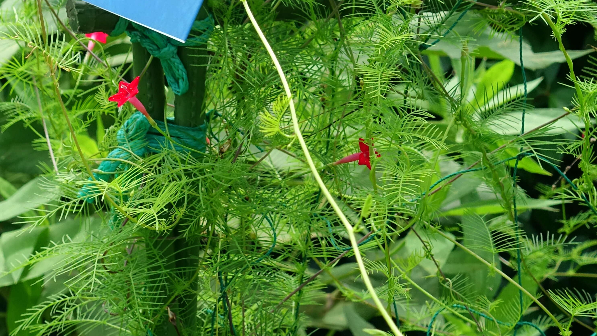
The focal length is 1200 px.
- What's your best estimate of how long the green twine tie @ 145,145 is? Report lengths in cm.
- about 8.5 centimeters
